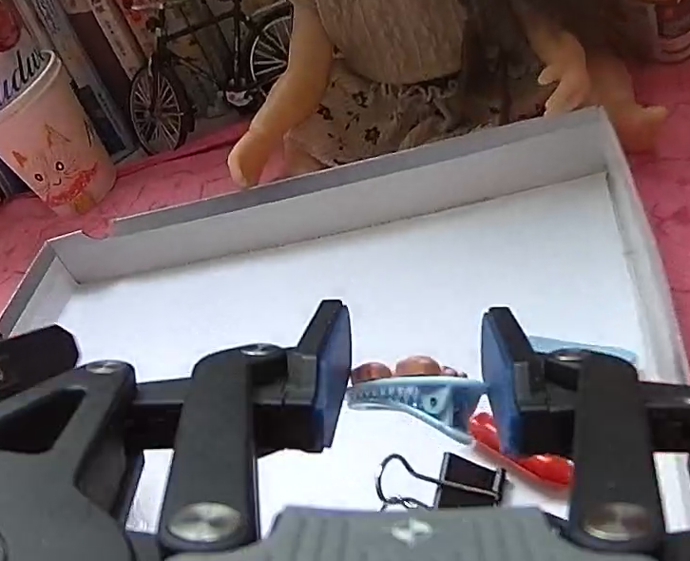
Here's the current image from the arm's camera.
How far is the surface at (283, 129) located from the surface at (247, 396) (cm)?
Roughly 28.0 centimetres
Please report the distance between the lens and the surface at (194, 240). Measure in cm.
Roughly 35.5 centimetres
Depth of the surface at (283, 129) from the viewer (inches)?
Roughly 13.9 inches
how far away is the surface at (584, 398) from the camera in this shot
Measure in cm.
Roughly 8.5 centimetres
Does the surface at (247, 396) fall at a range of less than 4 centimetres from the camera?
Nope
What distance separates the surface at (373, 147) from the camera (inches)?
Roughly 14.9 inches
